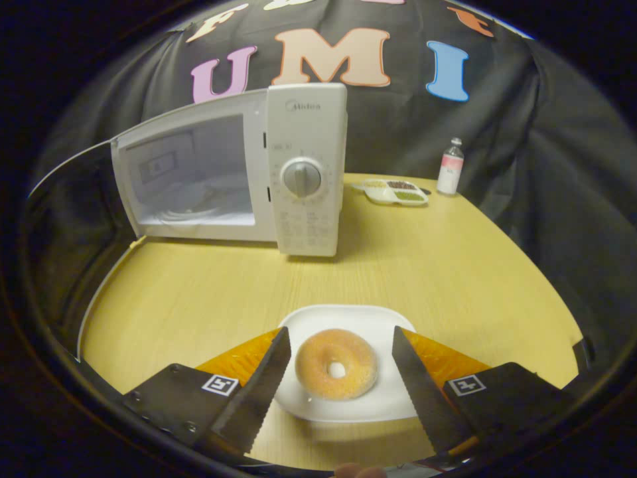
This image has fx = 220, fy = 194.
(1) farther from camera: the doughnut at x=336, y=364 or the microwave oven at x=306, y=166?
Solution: The microwave oven
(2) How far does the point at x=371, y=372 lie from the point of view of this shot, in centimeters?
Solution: About 14.0 centimeters
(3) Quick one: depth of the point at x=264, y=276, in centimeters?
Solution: About 28.1 centimeters
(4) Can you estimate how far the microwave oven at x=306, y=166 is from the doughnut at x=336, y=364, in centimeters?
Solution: About 22.1 centimeters
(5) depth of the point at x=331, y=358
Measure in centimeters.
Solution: About 15.8 centimeters
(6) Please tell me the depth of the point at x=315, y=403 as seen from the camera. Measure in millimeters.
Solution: About 133 millimeters
